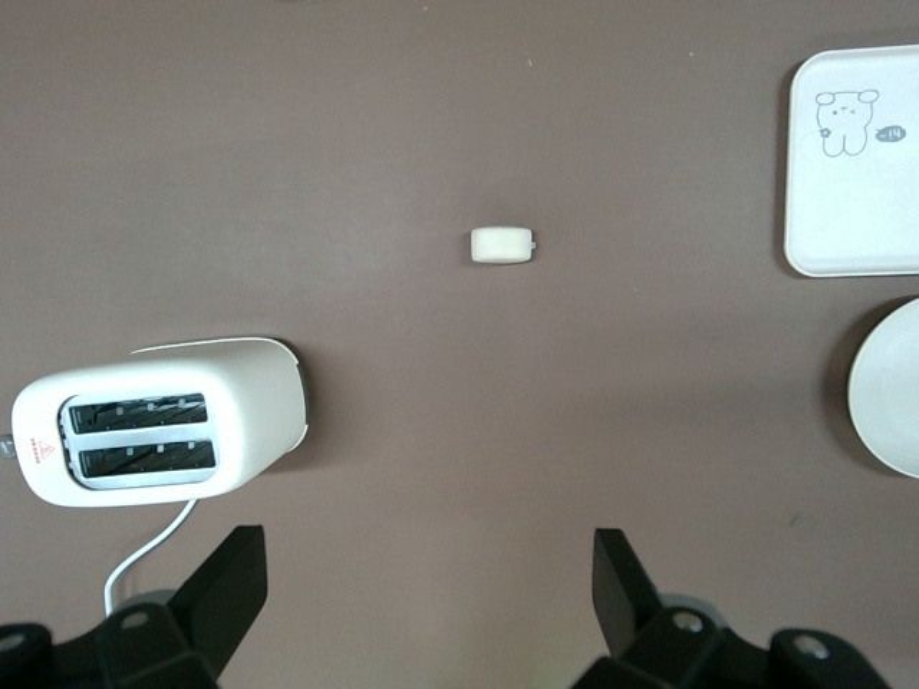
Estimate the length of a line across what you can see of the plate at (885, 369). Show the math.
Actual size ≈ 14.9 cm
Opposite edges: (883, 320), (883, 461)
Size in pixels = 461 - 320 = 141 px
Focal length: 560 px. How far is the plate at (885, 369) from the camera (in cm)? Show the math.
Distance from the camera = focal length · actual size / size in pixels = 560 · 14.9 / 141 = 59.2 cm
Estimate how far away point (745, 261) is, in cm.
58.7
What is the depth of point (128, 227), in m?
0.63
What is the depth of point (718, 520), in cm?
62.4
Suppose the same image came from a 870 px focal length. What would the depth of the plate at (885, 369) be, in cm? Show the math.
Distance from the camera = focal length · actual size / size in pixels = 870 · 14.9 / 141 = 91.9 cm
